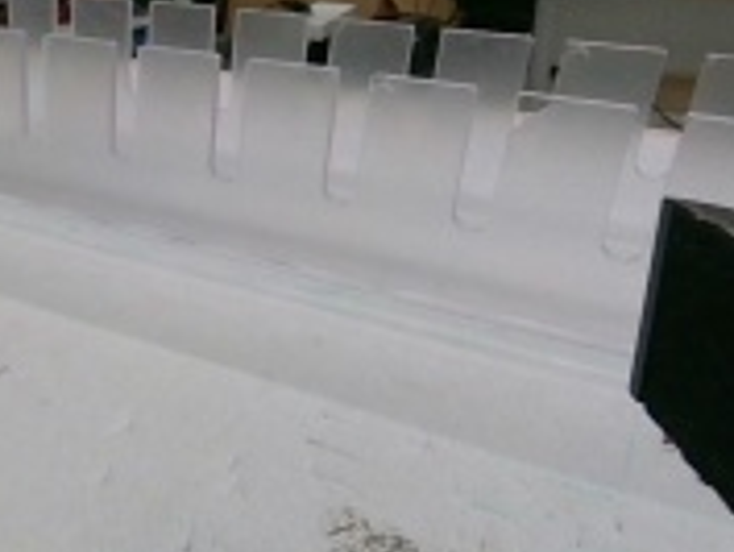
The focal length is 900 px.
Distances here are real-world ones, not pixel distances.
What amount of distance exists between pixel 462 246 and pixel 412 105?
0.137 ft

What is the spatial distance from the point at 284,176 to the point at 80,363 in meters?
0.082

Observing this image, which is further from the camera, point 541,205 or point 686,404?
point 541,205

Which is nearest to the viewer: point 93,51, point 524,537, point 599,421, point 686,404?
point 686,404

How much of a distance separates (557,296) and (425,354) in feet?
0.126

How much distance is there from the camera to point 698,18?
1.910m

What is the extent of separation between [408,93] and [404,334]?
0.218 ft

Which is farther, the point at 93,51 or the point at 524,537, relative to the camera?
the point at 93,51

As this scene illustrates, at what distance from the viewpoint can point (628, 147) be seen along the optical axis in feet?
0.765

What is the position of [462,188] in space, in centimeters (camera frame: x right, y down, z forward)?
(2.4, -2.4, 25.2)

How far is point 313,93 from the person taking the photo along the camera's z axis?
0.255 meters

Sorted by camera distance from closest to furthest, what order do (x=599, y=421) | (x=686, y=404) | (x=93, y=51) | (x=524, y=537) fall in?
(x=686, y=404) → (x=524, y=537) → (x=599, y=421) → (x=93, y=51)

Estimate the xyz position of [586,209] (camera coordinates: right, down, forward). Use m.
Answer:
(0.053, -0.017, 0.242)

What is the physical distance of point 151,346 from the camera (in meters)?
0.244

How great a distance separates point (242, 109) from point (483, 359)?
9.8 cm

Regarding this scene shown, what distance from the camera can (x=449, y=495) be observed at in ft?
0.666

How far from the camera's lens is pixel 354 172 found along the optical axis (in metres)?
0.261

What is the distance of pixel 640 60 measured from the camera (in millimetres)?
280

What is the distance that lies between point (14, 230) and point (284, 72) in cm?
11.6

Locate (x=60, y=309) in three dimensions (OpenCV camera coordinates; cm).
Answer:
(-9.0, 1.0, 25.6)

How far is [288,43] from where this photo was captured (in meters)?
0.316

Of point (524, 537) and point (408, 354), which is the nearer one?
point (524, 537)

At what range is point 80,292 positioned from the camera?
0.876 ft
